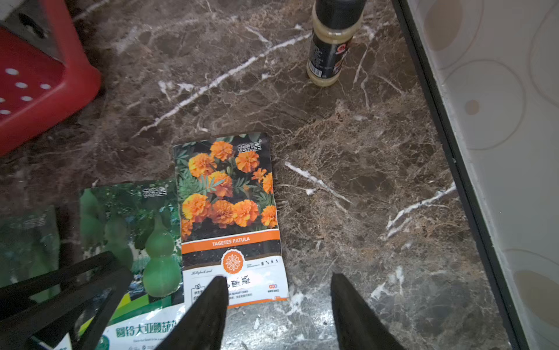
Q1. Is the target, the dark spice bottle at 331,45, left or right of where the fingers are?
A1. Right.

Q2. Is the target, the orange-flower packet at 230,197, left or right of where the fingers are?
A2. Left.

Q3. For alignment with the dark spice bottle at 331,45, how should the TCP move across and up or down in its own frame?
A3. 4.4 cm to the right, then 10.5 cm up.

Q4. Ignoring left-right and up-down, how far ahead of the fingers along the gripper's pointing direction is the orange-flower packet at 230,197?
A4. 12.6 cm.

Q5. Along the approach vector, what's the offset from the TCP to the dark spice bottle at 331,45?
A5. 13.5 cm.

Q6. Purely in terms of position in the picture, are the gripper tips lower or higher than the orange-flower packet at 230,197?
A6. Lower.

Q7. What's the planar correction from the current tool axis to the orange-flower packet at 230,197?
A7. 5.7 cm to the left, then 3.4 cm down.

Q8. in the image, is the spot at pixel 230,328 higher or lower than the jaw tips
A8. Lower.

